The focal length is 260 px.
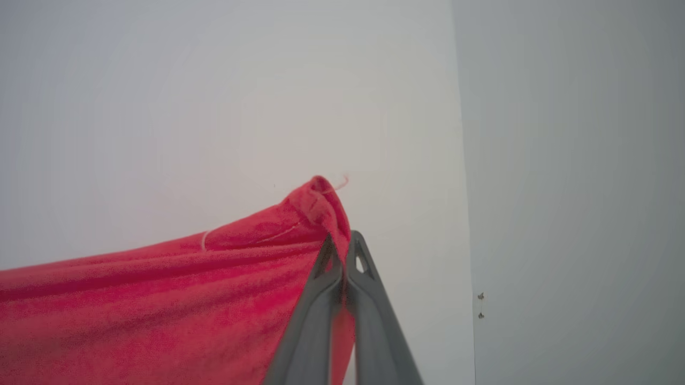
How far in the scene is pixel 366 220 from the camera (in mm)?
391

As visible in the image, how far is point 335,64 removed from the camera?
15.48 inches

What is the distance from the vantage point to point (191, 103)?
0.35 meters

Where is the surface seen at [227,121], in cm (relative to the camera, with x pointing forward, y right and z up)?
(36.2, -15.6, 9.5)

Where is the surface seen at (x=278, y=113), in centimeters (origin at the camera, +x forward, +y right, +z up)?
(37.8, -9.0, 11.2)

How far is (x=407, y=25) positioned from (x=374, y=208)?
0.29 meters

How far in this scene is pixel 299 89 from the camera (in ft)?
1.26

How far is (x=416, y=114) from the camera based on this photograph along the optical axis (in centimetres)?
42.0

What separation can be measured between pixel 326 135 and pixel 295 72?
3.92 inches

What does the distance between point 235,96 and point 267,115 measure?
4.8 centimetres

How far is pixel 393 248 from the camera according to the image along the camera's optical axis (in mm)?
399

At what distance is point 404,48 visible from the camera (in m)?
0.41

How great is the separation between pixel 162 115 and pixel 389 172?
1.047ft

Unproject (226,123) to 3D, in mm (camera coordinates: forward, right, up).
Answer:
(362, -157, 93)

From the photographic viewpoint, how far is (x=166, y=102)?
13.41 inches

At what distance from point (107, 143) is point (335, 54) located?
323mm

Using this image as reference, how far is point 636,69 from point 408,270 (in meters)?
0.38

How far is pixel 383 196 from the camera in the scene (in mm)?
398
